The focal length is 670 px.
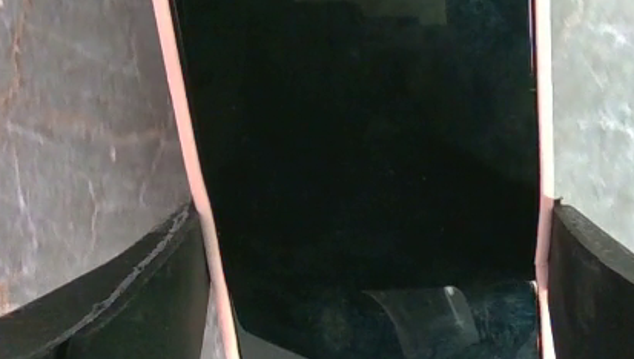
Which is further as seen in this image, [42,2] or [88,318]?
[42,2]

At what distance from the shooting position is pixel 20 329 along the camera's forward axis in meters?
0.087

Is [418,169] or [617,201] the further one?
[617,201]

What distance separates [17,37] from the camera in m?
0.154

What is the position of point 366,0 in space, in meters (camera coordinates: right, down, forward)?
(0.009, -0.033, 0.122)

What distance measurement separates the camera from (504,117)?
5.09 inches

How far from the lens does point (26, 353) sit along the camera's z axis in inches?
2.96

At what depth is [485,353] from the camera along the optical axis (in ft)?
0.499

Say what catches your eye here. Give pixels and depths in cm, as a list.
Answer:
- phone (353,120): 13.2 cm

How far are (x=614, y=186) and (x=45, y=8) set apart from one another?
5.59 inches

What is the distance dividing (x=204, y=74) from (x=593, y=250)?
7.8cm

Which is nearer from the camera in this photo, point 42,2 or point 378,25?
point 378,25

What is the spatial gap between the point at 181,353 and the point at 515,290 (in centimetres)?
7.2

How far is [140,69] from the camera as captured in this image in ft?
0.511

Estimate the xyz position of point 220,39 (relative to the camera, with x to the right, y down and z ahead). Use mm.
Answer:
(-18, -27, 127)

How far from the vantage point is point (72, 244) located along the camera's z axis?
0.576 feet

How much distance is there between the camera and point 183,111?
13.3 cm
